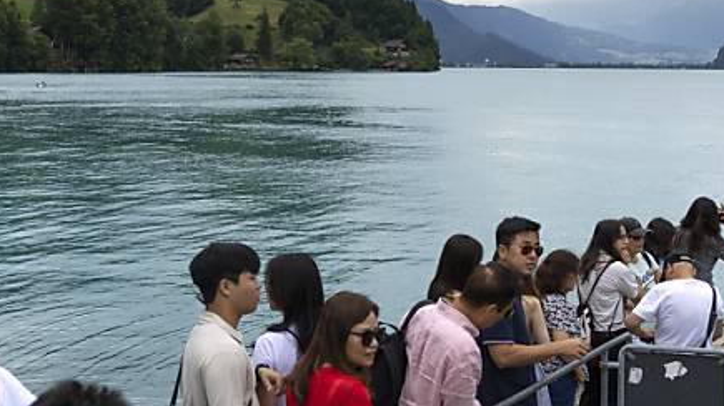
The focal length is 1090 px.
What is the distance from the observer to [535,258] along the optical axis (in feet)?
25.6

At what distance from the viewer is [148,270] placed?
25.2 meters

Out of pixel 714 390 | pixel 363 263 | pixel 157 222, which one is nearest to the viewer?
pixel 714 390

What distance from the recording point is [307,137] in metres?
65.7

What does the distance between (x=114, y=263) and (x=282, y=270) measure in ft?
67.3

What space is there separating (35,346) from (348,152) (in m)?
39.5

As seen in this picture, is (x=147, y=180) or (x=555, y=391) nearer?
(x=555, y=391)

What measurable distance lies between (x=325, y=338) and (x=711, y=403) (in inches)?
141

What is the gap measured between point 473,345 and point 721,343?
9.17m

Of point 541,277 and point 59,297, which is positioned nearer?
point 541,277

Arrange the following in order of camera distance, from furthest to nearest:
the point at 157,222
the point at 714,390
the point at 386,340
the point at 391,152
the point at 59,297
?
the point at 391,152 > the point at 157,222 > the point at 59,297 > the point at 714,390 > the point at 386,340

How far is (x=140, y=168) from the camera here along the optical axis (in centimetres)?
4660

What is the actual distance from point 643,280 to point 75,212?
26643mm

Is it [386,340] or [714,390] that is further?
[714,390]

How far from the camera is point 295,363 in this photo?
5900 millimetres

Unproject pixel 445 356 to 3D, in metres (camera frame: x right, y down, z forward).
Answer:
(0.46, 0.84, 6.00)

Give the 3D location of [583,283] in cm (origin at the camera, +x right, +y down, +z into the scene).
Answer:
(193, 70, 938)

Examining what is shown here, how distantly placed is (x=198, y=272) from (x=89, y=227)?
2628cm

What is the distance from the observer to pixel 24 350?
18.1 meters

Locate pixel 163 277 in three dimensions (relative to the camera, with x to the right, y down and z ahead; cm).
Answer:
(-432, 161, 2443)

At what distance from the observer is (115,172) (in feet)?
148

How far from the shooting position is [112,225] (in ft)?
103

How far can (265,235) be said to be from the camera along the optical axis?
3011cm
